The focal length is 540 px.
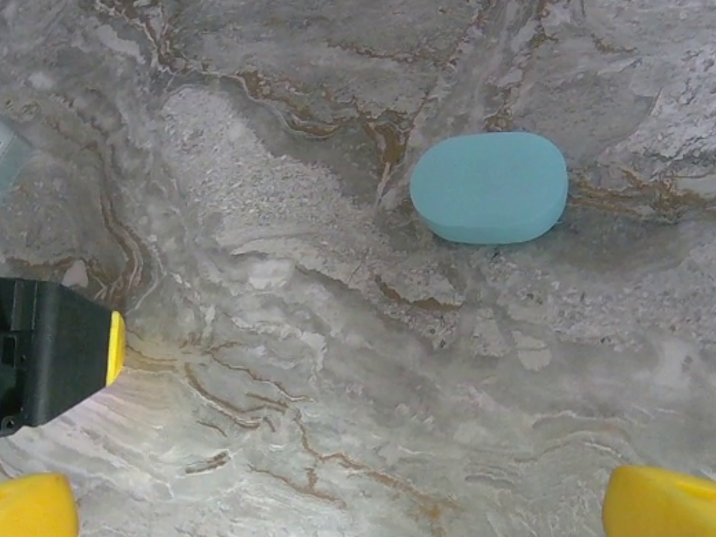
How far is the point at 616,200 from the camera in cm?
21.4

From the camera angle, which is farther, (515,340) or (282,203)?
(282,203)

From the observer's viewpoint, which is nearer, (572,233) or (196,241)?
(572,233)

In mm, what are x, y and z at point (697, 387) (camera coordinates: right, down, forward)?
(114, 40, 182)

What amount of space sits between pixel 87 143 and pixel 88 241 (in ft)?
0.245

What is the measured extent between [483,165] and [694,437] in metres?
0.118

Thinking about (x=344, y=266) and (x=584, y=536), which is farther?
(x=344, y=266)

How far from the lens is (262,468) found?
0.227 meters

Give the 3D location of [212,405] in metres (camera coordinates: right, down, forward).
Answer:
(-0.068, 0.064, 0.247)

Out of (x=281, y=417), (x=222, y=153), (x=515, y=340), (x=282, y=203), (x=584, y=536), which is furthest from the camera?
(x=222, y=153)

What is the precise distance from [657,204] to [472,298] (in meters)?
0.077

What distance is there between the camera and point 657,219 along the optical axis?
206 millimetres

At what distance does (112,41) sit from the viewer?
0.376m

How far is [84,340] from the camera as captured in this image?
225mm

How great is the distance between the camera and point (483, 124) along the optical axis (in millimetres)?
247

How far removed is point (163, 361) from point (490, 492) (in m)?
0.167

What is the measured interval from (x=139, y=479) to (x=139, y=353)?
0.207ft

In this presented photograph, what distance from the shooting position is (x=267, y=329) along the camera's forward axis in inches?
9.86

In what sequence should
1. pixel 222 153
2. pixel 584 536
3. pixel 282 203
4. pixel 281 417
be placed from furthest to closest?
pixel 222 153, pixel 282 203, pixel 281 417, pixel 584 536

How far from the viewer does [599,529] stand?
0.178 metres

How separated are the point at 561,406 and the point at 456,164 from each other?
0.099 meters

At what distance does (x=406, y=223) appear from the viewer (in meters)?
0.244

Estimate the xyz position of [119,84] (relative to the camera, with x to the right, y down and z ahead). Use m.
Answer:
(-0.160, -0.123, 0.357)
